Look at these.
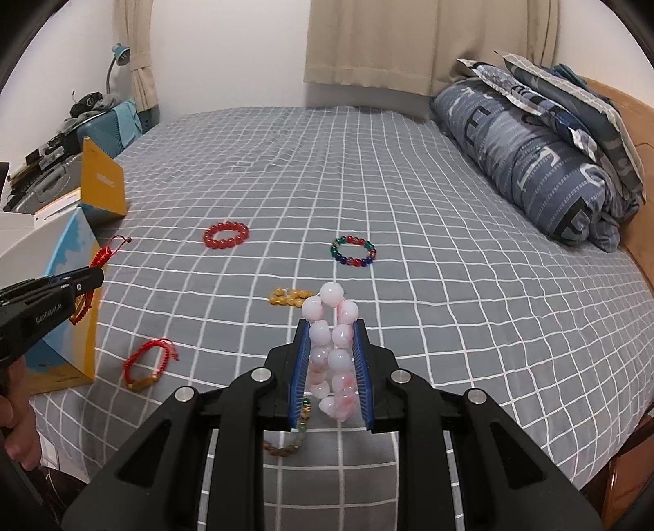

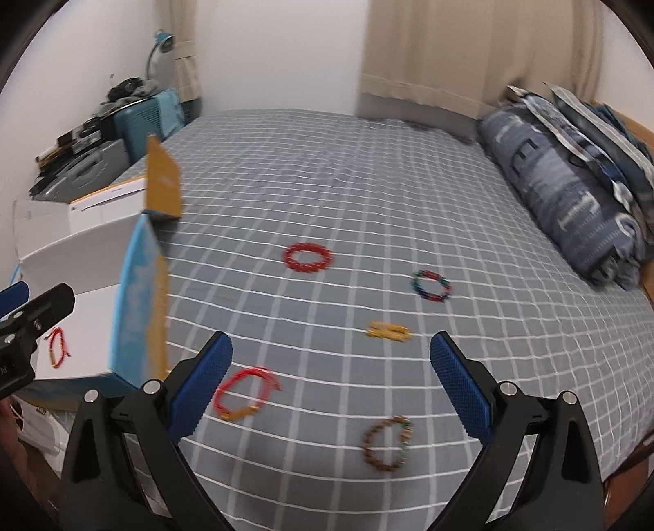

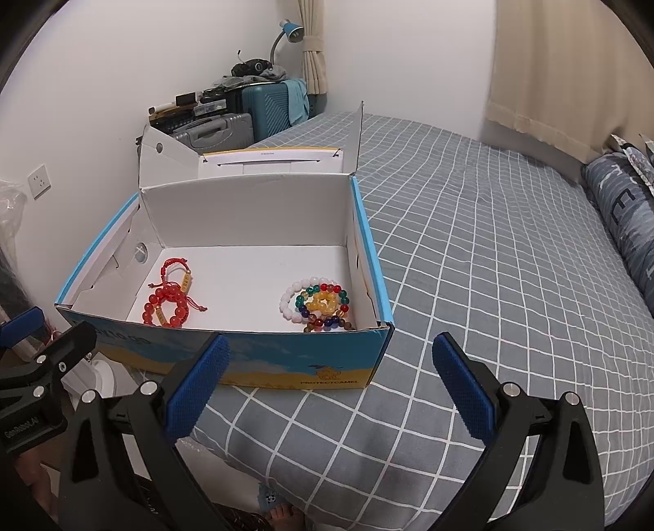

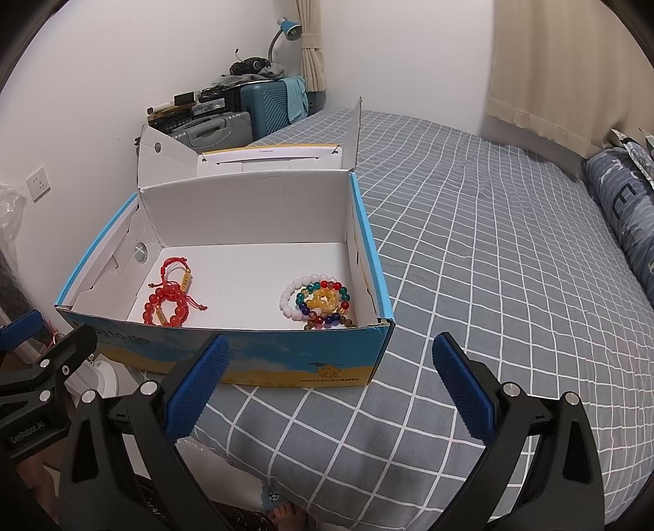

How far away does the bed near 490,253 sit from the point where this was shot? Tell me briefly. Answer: The camera is 393 mm from the bed near 490,253.
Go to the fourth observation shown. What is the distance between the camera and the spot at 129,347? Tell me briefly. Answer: Roughly 177 mm from the viewpoint.
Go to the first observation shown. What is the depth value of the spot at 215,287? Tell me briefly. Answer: Approximately 296 mm.
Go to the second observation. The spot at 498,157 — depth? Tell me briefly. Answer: It's 814 mm away.
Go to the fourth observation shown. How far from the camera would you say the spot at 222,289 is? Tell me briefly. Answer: Approximately 315 mm.
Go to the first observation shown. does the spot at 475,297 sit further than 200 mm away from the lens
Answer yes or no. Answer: Yes
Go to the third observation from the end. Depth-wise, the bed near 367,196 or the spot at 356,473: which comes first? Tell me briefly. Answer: The spot at 356,473 is the nearer one.
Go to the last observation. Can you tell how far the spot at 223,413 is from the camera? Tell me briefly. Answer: 203 mm or so.
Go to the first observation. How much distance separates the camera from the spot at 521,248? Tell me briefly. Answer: Roughly 390 mm from the viewpoint.
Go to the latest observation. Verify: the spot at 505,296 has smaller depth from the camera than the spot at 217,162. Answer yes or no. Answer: Yes
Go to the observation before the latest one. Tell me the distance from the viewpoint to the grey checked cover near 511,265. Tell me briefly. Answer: I'd say 381 mm.
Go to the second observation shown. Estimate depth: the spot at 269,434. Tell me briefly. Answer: I'd say 213 mm.
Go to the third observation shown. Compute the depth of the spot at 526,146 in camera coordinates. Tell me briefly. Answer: Roughly 835 mm from the viewpoint.
